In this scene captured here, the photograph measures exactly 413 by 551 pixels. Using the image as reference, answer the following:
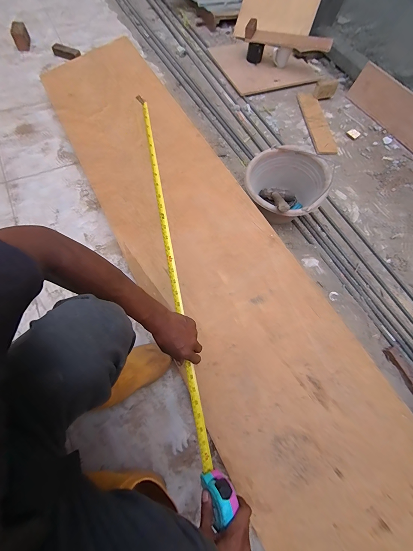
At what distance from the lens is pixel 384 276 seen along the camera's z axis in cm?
88.5

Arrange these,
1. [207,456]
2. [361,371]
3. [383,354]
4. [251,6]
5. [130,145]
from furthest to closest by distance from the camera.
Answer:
[251,6] → [130,145] → [383,354] → [361,371] → [207,456]

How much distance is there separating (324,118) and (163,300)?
1167 millimetres

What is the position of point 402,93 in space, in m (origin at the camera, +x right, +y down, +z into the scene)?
(0.890, -0.828, 1.172)

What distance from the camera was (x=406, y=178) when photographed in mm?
1091

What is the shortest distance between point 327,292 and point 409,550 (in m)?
0.611

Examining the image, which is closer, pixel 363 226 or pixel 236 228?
pixel 236 228

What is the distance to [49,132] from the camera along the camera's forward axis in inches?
42.79

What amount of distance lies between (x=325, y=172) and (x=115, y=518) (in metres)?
0.939

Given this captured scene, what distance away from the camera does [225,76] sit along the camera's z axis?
1.301 m

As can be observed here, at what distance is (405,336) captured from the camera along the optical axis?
2.621 feet

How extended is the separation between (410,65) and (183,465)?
7.142 feet

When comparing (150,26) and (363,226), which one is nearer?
(363,226)

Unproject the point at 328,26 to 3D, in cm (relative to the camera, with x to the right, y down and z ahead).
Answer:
(67.6, -138.1, 143.0)

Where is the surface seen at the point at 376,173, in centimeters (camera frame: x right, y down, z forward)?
(72.0, -43.0, 109.1)

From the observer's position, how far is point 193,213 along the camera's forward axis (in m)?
0.781

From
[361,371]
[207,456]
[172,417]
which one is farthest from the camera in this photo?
[172,417]

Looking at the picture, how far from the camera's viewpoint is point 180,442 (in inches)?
25.17

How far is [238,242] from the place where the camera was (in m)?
0.723

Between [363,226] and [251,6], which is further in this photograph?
[251,6]

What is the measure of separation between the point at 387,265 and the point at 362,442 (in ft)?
2.005

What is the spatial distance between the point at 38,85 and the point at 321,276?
58.69 inches

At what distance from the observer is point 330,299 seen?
0.831m
